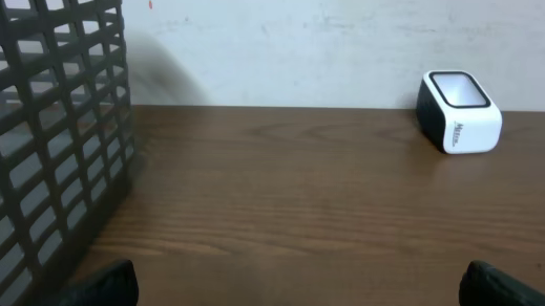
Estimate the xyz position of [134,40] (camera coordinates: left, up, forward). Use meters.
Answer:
(0.215, 0.177, 0.552)

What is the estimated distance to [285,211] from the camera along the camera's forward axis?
375mm

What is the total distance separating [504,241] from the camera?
32.8cm

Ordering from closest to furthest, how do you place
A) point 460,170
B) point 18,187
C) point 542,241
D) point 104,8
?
1. point 18,187
2. point 104,8
3. point 542,241
4. point 460,170

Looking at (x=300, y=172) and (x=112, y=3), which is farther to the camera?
(x=300, y=172)

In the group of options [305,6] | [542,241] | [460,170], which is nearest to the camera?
[542,241]

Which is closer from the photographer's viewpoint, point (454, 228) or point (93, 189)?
point (93, 189)

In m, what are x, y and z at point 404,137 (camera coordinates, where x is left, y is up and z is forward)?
(-0.207, 0.024, 0.520)

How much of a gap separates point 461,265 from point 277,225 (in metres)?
0.181

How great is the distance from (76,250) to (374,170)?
0.340 m

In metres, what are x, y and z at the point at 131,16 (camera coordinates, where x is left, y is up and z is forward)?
(0.212, 0.207, 0.533)

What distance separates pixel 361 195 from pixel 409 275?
118 millimetres

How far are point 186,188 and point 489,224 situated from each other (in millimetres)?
344

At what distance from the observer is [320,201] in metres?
0.389

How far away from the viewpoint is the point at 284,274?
11.87 inches

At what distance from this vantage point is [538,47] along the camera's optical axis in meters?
0.553

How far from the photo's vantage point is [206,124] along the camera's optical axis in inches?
22.15

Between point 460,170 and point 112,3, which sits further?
point 460,170

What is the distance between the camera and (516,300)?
0.068 metres

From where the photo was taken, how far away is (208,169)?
1.468ft

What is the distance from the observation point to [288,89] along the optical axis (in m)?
0.594

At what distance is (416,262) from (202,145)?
0.327m

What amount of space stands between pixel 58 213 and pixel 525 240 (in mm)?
428
